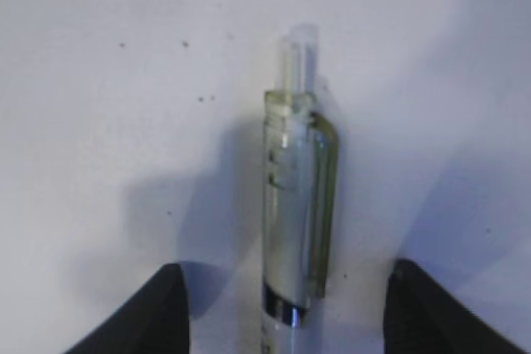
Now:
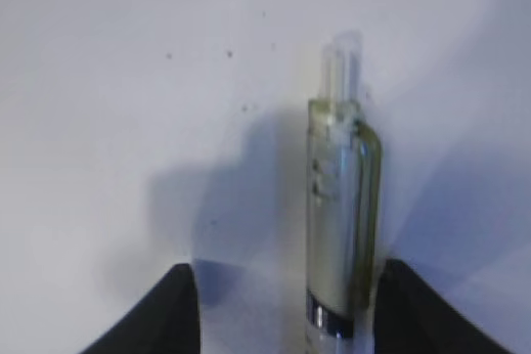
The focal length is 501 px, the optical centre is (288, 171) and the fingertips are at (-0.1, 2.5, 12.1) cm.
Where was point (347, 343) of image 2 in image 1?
[302, 332]
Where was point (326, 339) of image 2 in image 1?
[282, 328]
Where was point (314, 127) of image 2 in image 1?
[270, 118]
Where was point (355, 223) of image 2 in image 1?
[312, 213]
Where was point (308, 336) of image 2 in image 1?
[263, 326]
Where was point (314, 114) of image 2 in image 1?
[270, 105]
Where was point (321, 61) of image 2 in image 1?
[277, 53]
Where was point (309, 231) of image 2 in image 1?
[265, 222]
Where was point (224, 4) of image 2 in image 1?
out of view
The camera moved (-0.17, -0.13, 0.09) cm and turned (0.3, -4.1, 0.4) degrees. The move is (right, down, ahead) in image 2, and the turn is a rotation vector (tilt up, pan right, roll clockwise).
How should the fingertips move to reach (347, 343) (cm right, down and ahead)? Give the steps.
Same point in image 1: (302, 332)
Lens distortion: small
Corrected for the turn = (302, 332) rotated by (-0.3, 4.1, -0.4) degrees = (339, 335)
Shift in x = 339 - 347 = -8 px, too small to triangulate
Estimated depth ≈ 11.7 cm
Right of the camera = (x - centre x) * depth / focal length = (347 - 288) * 11.7 / 501 = 1.4 cm
Down from the camera = (y - centre y) * depth / focal length = (343 - 171) * 11.7 / 501 = 4.0 cm
From the fingertips = (right, down, depth) - fingertips = (1.4, 4.0, 11.7) - (-0.1, 2.5, 12.1) = (1.5, 1.5, -0.4) cm
Would closing now pinch that exact spot? maybe
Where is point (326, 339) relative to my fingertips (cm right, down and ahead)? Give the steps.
Same point in image 1: (282, 328)
Lens distortion: small
Corrected for the turn = (282, 328) rotated by (-0.3, 4.1, -0.4) degrees = (319, 331)
Shift in y = 331 - 339 = -8 px, too small to triangulate
Estimated depth ≈ 11.5 cm
Right of the camera = (x - centre x) * depth / focal length = (326 - 288) * 11.5 / 501 = 0.9 cm
Down from the camera = (y - centre y) * depth / focal length = (339 - 171) * 11.5 / 501 = 3.9 cm
From the fingertips = (right, down, depth) - fingertips = (0.9, 3.9, 11.5) - (-0.1, 2.5, 12.1) = (1.0, 1.4, -0.6) cm
Would closing now pinch that exact spot? yes
